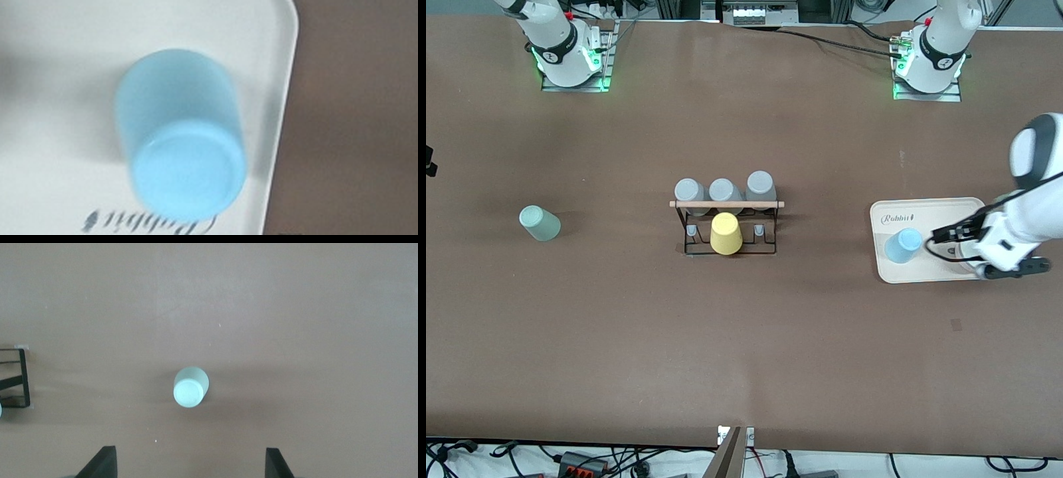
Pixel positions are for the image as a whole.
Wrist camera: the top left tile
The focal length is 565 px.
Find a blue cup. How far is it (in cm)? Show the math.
Location: (180, 128)
Edges: (122, 151), (240, 120)
Apparent size = √((240 - 122)² + (151 - 120)²) = 122 px
Physical size ≈ 6.0 cm
Distance = focal length · physical size / apparent size = 565 · 6.0 / 122 = 27.8 cm
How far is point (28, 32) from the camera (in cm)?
32.8
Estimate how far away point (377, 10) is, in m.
0.34
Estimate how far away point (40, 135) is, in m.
0.35
